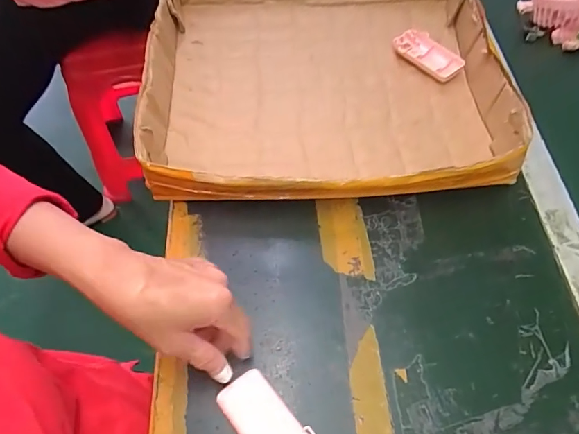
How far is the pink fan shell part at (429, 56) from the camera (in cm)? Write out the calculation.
Endpoints: (398, 35), (456, 75)
Real size: about 9.4 cm
Size in pixels = sqrt((456 - 398)^2 + (75 - 35)^2) = 70 px
Focal length: about 410 px
Depth = focal length * real size / size in pixels = 410 * 9.4 / 70 = 55.1 cm
